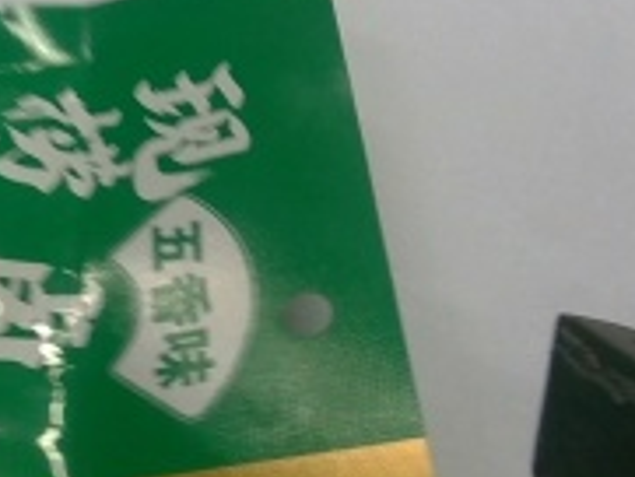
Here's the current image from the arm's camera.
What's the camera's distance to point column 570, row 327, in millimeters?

Roughly 95 mm.

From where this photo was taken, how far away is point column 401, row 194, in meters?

Roughly 0.169 m.

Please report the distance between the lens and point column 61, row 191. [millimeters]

Roughly 141 mm.

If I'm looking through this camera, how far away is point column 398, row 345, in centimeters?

Roughly 11.9 cm.

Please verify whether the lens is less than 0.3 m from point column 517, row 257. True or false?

True.

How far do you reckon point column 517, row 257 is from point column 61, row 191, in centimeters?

Roughly 9.2 cm.

